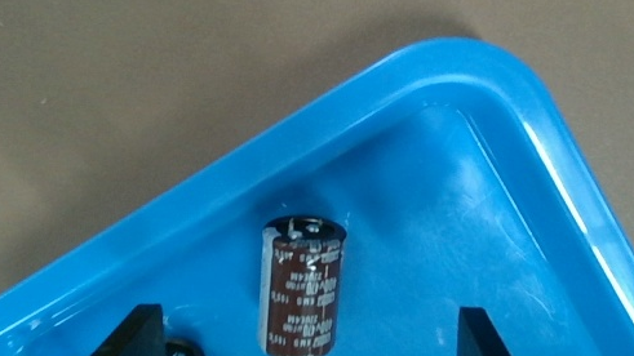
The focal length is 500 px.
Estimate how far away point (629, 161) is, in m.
0.19
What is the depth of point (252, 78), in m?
0.19
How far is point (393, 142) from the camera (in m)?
0.19
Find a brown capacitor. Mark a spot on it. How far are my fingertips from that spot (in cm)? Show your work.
Where the fingertips would meet: pixel (310, 333), depth ≈ 16.4 cm
Brown capacitor: pixel (301, 284), depth ≈ 17.0 cm
Forward = object depth − fingertip depth = 17.0 − 16.4 = 0.6 cm
Right of the fingertips ≈ -0.4 cm
Down from the fingertips ≈ -1.5 cm
Distance = √(forward² + right² + down²) = √(0.6² + (-0.4)² + (-1.5)²) = 1.7 cm
